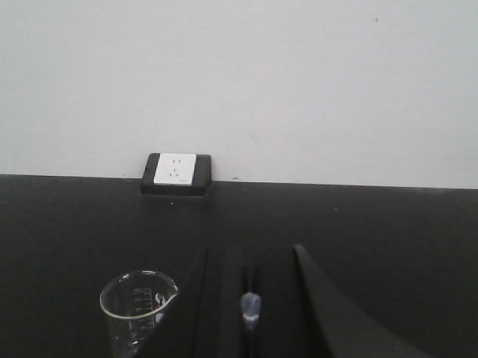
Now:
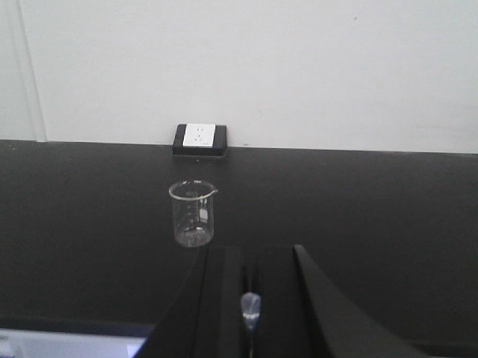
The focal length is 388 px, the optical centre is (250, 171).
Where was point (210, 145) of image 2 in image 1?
[189, 182]
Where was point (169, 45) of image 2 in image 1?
[134, 54]
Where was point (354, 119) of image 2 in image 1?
[373, 147]
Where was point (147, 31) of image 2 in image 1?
[105, 37]
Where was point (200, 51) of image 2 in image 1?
[175, 62]
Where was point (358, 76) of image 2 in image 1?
[379, 94]
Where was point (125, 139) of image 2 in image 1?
[83, 172]
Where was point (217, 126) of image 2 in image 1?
[198, 156]
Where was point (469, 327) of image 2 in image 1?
out of view
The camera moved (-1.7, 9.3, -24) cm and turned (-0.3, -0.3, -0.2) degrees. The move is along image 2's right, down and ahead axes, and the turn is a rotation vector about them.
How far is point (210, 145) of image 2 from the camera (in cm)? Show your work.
Same point in image 1: (189, 182)
Lens distortion: small
Without the rotation = (189, 182) rotated by (0.3, 0.3, 0.2) degrees = (191, 180)
Shift in y = 180 − 145 = 35 px
Pixels from centre = 180 − 171 = 9 px
Depth = (focal length × move down − pixels from centre × move ahead) ÷ shift = (388 × 9.3 − 9 × (-24)) ÷ 35 = (3608.4 − (-216)) ÷ 35 = 3824.4 ÷ 35 = 109.3 cm
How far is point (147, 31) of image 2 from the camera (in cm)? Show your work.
Same point in image 1: (105, 37)
Lens distortion: small
Without the rotation = (105, 37) rotated by (0.3, 0.3, 0.2) degrees = (108, 34)
Shift in x = 108 − 147 = -39 px
Pixels from centre = 108 − 250 = -142 px
Depth = (focal length × move right − pixels from centre × move ahead) ÷ shift = (388 × (-1.7) − (-142) × (-24)) ÷ (-39) = (-659.6 − 3408) ÷ (-39) = -4067.6 ÷ (-39) = 104.3 cm
